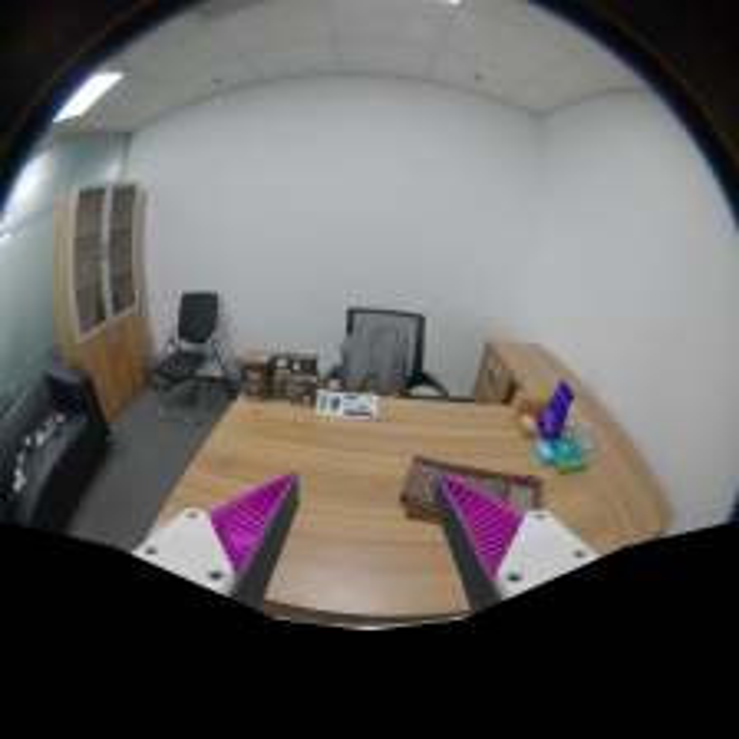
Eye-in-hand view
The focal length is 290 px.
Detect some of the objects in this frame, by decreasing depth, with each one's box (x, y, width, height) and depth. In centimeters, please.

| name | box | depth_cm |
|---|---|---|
| black office chair | [152, 294, 72, 132] | 184.4 |
| black office chair | [320, 307, 129, 92] | 149.6 |
| wooden cabinet | [472, 343, 46, 63] | 147.0 |
| gray backpack | [340, 327, 69, 69] | 137.0 |
| brown cardboard box | [511, 393, 37, 26] | 93.5 |
| brown cardboard box | [274, 373, 43, 33] | 88.4 |
| brown cardboard box | [241, 350, 33, 49] | 84.9 |
| blue packet | [538, 379, 36, 60] | 82.8 |
| blue packet | [534, 442, 20, 23] | 75.4 |
| green box | [548, 439, 43, 33] | 70.9 |
| brown woven basket | [399, 455, 145, 70] | 60.7 |

